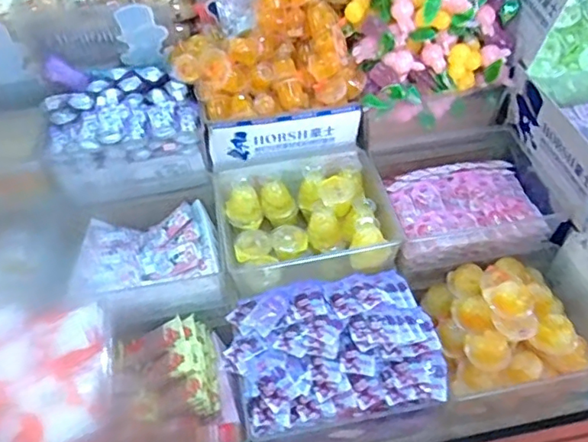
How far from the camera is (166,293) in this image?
0.930 m

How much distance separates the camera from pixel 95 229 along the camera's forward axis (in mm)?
1060

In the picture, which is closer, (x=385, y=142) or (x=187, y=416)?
(x=187, y=416)

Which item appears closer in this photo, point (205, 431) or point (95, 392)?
point (95, 392)

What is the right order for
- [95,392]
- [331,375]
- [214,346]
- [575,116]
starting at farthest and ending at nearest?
[575,116], [214,346], [331,375], [95,392]

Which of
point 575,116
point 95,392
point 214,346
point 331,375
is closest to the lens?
point 95,392

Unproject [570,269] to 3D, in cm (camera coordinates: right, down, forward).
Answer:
(50.3, 8.8, 99.9)

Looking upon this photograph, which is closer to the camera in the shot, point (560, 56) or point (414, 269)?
point (414, 269)

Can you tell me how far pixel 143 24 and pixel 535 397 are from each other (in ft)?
3.196

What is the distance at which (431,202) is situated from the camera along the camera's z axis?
105.0cm

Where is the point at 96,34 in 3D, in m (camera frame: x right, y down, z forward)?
(-0.385, -0.364, 1.070)

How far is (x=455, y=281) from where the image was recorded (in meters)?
0.965

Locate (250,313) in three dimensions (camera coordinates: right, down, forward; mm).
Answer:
(-72, 154, 917)

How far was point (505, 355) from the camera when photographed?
0.878 m

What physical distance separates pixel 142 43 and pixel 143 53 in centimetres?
2.1

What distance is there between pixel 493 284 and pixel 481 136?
350 mm

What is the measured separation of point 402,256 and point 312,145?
27.9cm

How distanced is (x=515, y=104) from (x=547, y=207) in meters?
0.208

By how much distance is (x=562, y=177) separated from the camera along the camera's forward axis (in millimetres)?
949

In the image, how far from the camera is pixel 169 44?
111.2cm

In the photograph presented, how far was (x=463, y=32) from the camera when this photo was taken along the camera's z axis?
1021 mm

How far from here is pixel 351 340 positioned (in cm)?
85.1

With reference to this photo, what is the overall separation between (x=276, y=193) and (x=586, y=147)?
53.5 centimetres
